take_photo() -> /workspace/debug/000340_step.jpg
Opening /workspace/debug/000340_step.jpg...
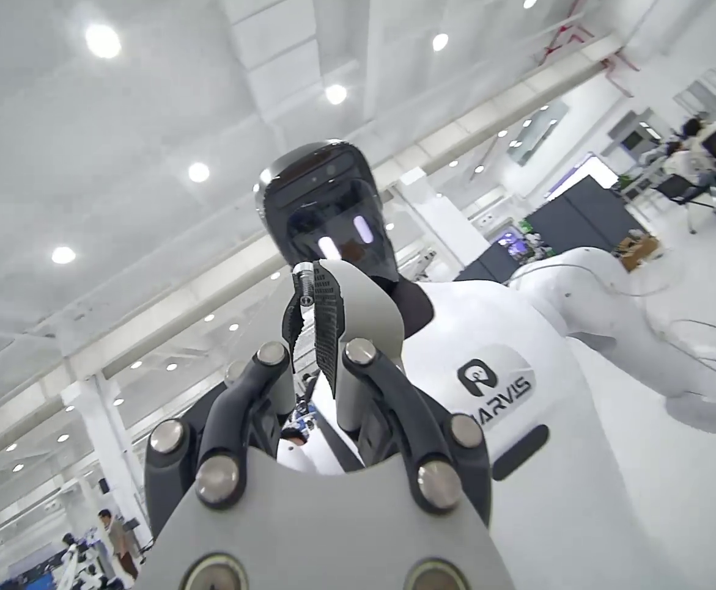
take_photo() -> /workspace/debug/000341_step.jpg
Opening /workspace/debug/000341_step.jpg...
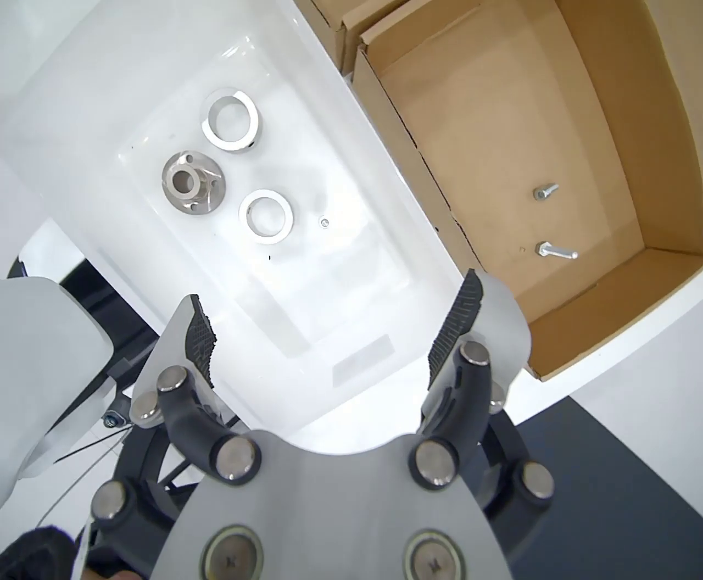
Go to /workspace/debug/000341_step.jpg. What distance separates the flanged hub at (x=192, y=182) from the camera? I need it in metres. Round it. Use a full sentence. From where the picture was taken, the flanged hub at (x=192, y=182) is about 0.2m away.
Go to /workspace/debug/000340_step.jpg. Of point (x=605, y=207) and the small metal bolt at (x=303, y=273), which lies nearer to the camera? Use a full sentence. Between point (x=605, y=207) and the small metal bolt at (x=303, y=273), the lens is nearest to the small metal bolt at (x=303, y=273).
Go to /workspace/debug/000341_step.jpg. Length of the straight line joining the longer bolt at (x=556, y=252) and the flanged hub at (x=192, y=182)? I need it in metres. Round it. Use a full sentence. The vector from the longer bolt at (x=556, y=252) to the flanged hub at (x=192, y=182) has a length of 0.3m.
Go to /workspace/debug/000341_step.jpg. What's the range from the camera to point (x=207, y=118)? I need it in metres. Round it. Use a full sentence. Seen from the camera, point (x=207, y=118) lies at a depth of 0.2m.
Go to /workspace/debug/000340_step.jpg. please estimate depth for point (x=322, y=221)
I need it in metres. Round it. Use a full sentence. The camera is separated from point (x=322, y=221) by 0.4m.
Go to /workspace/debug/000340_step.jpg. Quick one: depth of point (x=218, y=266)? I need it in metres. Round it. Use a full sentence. The depth of point (x=218, y=266) is 4.4m.
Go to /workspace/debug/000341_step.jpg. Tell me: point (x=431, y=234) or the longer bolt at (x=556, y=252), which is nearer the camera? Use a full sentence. Between point (x=431, y=234) and the longer bolt at (x=556, y=252), the one more in the foreground is point (x=431, y=234).
